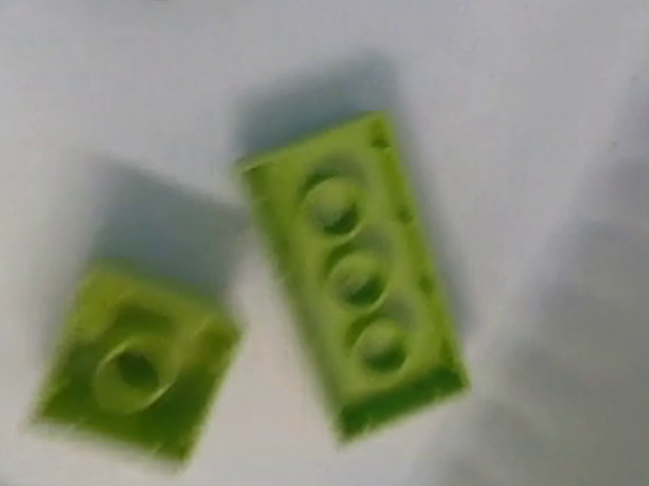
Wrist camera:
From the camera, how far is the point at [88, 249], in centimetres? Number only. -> 17.9
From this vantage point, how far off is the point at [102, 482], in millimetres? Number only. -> 189
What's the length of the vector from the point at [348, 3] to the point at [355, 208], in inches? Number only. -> 1.6
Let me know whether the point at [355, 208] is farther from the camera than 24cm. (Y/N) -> N.
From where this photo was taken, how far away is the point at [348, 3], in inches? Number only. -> 7.1
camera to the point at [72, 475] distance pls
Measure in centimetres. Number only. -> 18.7
